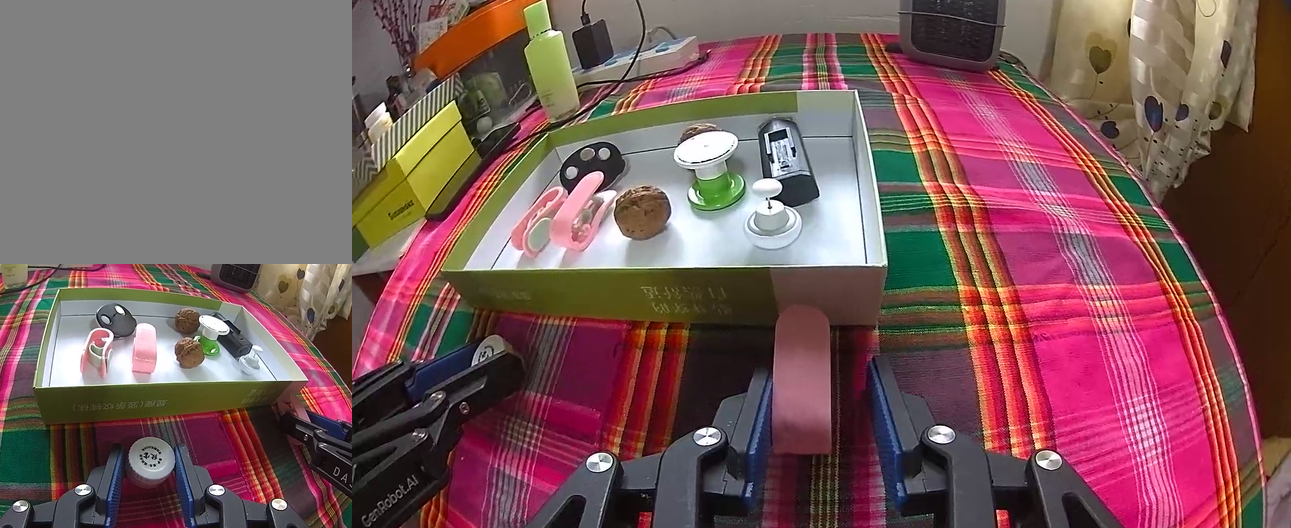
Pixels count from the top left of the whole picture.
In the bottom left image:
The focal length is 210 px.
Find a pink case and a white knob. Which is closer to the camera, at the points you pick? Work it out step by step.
Pink case: pixel (144, 353), depth ≈ 16.0 cm
White knob: pixel (249, 363), depth ≈ 19.6 cm
Depths: 16.0 < 19.6
Closer: pink case
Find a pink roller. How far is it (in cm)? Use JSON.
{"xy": [97, 352], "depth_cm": 16.5}
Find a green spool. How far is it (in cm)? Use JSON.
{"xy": [212, 336], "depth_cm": 19.9}
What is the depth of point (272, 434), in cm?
16.2
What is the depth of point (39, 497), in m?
0.099
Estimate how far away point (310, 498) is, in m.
0.124
